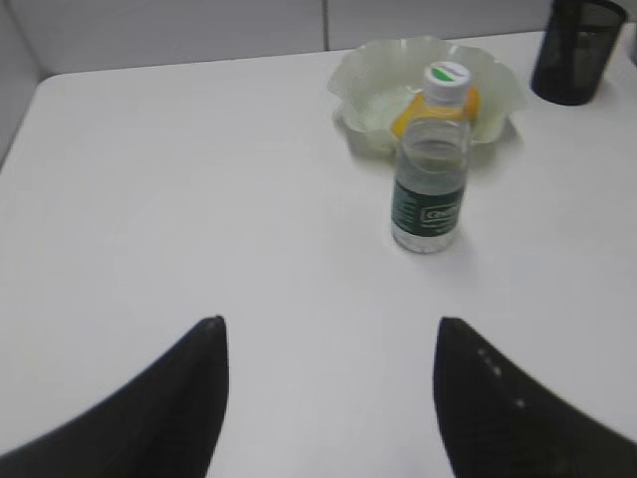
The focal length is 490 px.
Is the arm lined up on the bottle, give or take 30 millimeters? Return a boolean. false
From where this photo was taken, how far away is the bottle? 377 millimeters
